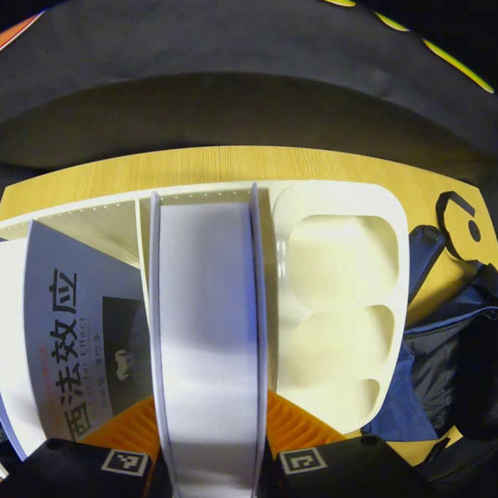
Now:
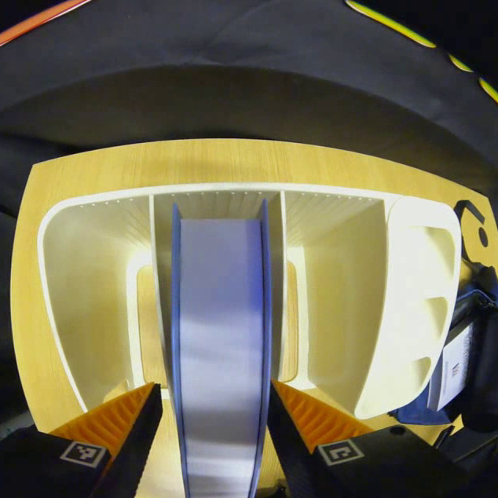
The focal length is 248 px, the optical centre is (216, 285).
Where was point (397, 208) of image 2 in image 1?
[294, 196]
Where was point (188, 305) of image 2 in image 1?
moved
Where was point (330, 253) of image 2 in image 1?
hidden
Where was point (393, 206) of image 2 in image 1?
[285, 194]
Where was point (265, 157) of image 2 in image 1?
[208, 163]
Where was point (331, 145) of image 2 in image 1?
[282, 144]
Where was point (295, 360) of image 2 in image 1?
hidden
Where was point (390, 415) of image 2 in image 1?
[364, 433]
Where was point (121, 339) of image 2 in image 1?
hidden
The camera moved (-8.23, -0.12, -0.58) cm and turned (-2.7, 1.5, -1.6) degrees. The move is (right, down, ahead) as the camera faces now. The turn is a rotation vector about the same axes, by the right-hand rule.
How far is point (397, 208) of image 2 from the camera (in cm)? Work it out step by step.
Same point in image 1: (294, 196)
Lens distortion: too large to triangulate
Depth ≈ 12.9 cm
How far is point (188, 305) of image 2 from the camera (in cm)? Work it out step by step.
Same point in image 1: it moved, so can't triangulate
Depth ≈ 8.3 cm
